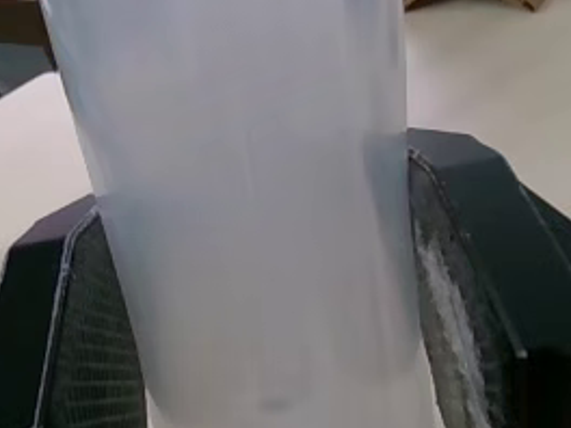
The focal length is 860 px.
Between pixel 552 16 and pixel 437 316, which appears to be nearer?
pixel 437 316

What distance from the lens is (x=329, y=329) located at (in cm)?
9.1

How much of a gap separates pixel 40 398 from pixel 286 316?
0.103 ft

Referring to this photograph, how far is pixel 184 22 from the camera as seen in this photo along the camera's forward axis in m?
0.077

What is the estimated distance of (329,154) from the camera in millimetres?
84

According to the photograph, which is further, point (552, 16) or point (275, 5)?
point (552, 16)

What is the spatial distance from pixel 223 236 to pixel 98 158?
0.015 m

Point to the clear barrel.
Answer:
[223, 78]

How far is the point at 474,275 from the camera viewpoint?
7.1 centimetres

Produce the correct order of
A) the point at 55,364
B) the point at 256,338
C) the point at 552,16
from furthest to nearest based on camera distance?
the point at 552,16 → the point at 256,338 → the point at 55,364

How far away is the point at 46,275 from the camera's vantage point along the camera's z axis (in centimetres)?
7.7

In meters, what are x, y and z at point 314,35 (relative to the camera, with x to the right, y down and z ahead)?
(0.003, -0.017, 0.080)

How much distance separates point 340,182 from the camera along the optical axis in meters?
0.085

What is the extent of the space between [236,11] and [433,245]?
2.9 centimetres

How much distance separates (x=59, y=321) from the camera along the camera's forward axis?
0.235 ft

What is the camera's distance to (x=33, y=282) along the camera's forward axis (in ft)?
0.251

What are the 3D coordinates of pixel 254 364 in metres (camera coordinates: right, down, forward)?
(-0.003, 0.016, 0.091)
